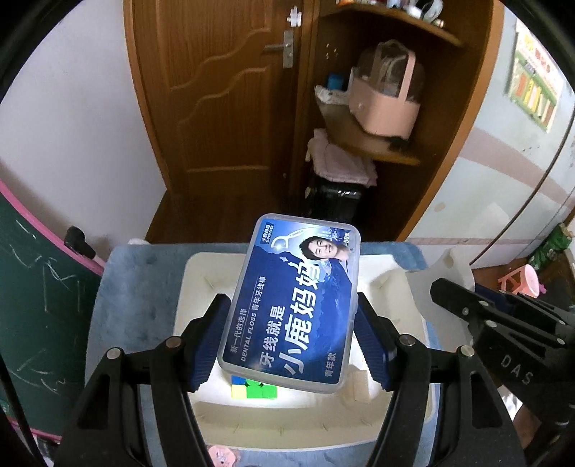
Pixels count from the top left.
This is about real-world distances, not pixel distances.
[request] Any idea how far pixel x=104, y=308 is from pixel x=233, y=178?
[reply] 109.9 centimeters.
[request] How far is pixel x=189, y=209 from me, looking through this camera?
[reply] 126.0 centimeters.
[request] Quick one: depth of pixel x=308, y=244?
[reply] 8.9 centimeters.
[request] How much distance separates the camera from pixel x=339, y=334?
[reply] 7.7 centimeters.
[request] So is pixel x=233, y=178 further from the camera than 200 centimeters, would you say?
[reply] No.
